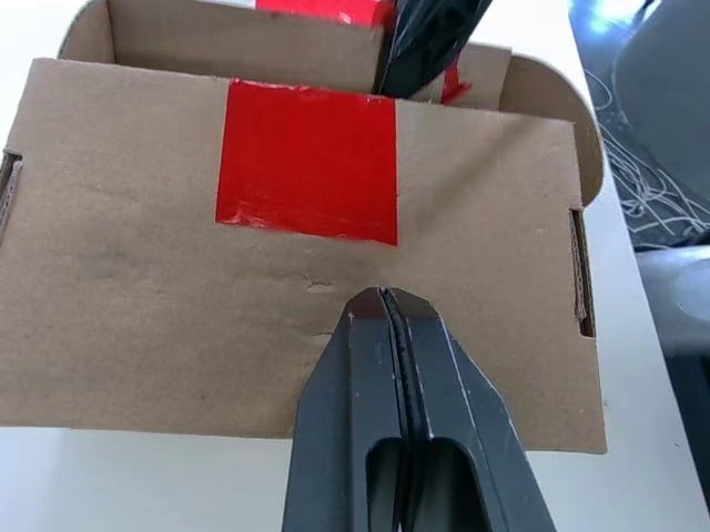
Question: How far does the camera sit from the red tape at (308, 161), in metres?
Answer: ~0.117 metres

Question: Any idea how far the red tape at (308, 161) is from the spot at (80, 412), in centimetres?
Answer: ~7.8 centimetres

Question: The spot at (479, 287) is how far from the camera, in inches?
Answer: ~4.3 inches

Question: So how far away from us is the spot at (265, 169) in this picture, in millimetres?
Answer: ~114 millimetres

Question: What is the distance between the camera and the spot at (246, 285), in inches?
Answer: ~4.1 inches

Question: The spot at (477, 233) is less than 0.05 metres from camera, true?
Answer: no

